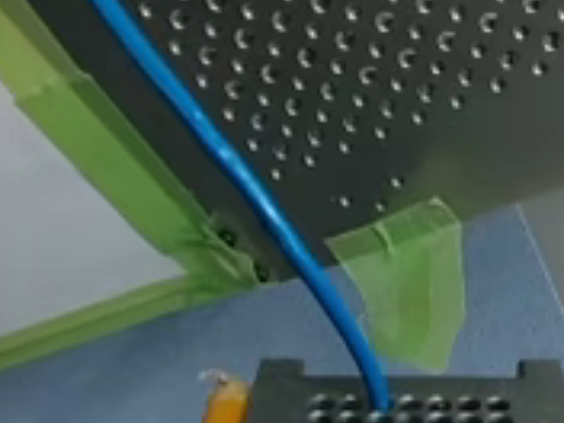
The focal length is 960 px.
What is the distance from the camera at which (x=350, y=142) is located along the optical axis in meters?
0.467

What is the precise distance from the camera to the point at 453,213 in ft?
1.588

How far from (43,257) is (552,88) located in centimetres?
29.9

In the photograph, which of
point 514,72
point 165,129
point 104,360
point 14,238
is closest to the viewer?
point 514,72

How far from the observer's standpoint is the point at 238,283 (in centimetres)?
54.4

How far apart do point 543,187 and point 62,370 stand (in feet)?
1.315

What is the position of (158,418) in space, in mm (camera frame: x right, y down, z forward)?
(-90, 151, 710)

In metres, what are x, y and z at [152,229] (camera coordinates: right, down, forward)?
(-0.069, 0.010, 0.529)

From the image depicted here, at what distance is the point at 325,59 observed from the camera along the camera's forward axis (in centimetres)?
43.6

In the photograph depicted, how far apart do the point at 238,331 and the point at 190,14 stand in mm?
302

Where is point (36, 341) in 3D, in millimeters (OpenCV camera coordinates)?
(-152, 82, 625)

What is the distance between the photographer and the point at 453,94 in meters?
0.436

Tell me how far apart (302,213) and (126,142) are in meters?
0.093

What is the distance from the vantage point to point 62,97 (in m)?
0.477

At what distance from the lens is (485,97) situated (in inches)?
17.08

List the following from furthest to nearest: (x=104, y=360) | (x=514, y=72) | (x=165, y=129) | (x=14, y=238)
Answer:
(x=104, y=360)
(x=14, y=238)
(x=165, y=129)
(x=514, y=72)

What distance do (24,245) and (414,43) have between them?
0.258 meters

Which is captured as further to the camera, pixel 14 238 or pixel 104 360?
pixel 104 360

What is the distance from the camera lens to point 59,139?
0.495 meters

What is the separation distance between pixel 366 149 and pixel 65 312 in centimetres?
23.4

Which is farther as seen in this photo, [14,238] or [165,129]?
[14,238]

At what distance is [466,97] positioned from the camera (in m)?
0.435
